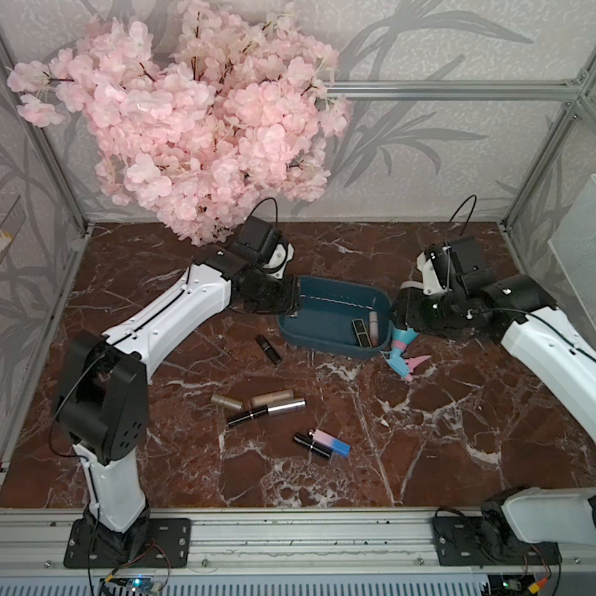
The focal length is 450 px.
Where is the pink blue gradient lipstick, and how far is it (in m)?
(342, 447), 0.843 m
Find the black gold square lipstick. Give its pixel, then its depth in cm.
(363, 324), 100.2 cm
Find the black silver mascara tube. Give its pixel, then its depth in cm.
(293, 404), 88.7 cm
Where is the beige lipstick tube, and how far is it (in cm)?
(278, 396), 90.5 cm
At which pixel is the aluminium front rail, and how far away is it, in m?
(222, 544), 0.763 m
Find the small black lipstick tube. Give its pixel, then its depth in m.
(266, 345), 0.975 m
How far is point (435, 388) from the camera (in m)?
0.931
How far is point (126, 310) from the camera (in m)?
1.054
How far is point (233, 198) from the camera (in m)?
0.718
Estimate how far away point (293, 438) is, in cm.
85.9
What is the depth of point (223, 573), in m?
0.729
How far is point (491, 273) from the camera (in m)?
0.608
